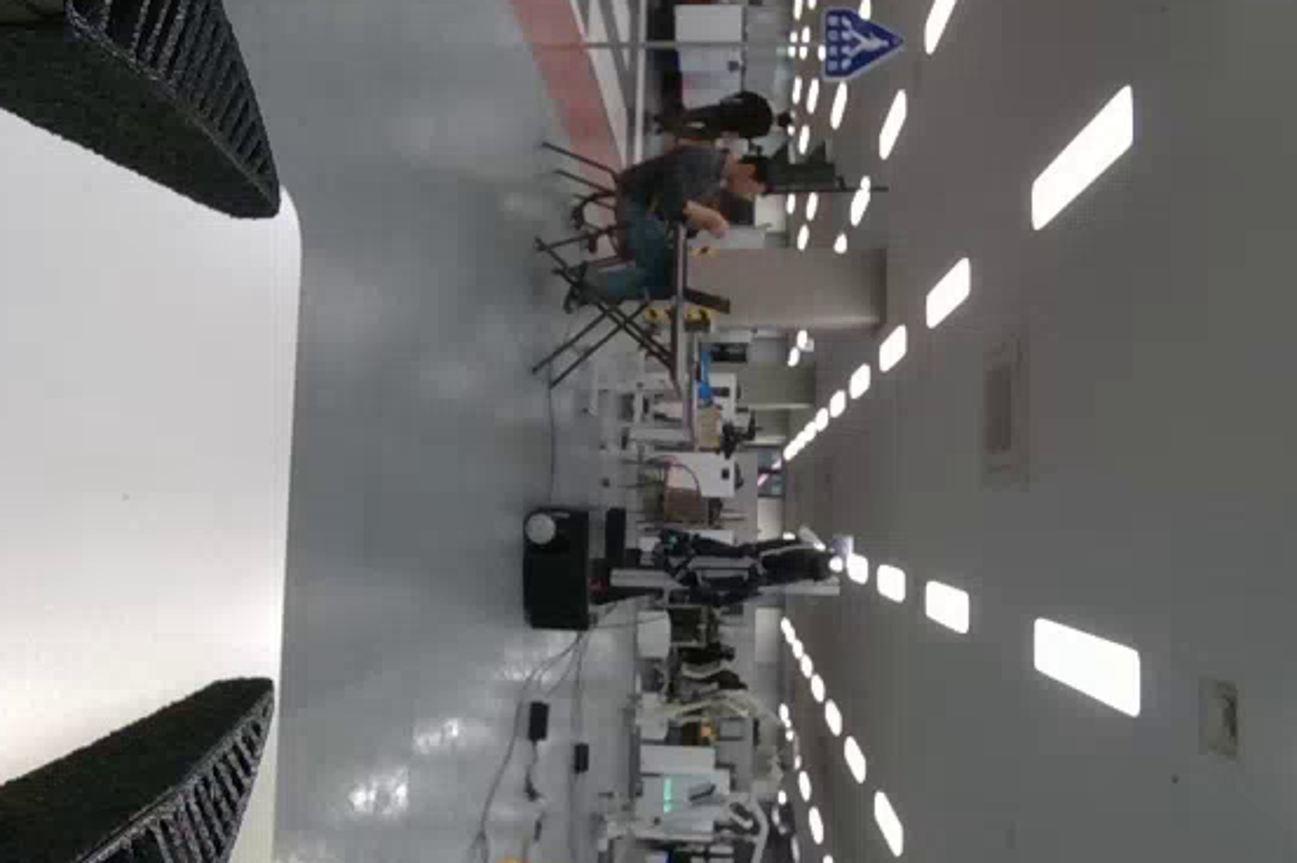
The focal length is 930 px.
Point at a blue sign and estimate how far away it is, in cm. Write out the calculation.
Pixel: (857, 45)
Endpoints: (824, 44), (901, 44)
Size in the image = 901 - 824 = 77 px
Physical size: about 45.9 cm
Depth = focal length * physical size / size in the image = 930 * 45.9 / 77 = 554.4 cm
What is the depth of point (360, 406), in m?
2.556
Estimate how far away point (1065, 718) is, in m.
4.564
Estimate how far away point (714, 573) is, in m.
4.406
